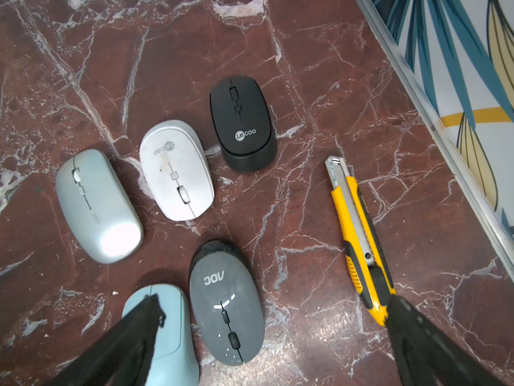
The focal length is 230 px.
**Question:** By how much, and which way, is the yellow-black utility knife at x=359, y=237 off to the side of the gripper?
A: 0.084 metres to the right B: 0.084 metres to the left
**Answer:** A: 0.084 metres to the right

